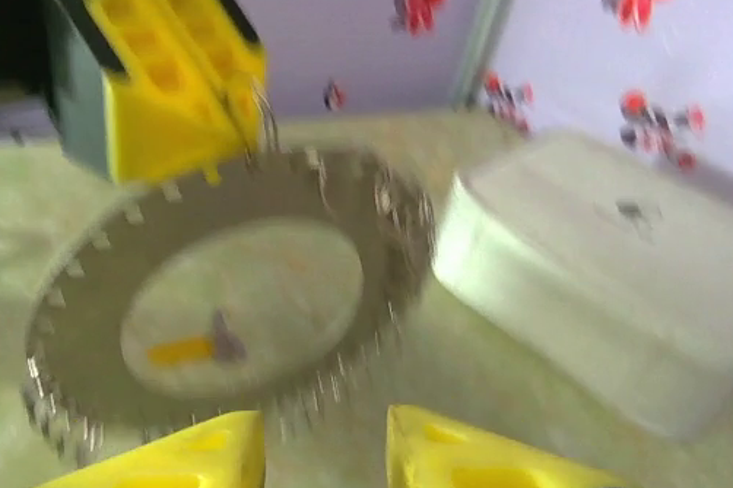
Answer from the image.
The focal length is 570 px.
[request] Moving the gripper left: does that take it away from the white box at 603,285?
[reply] Yep.
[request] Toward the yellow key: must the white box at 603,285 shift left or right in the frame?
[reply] Left.
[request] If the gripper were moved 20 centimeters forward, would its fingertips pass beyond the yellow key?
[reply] Nope.
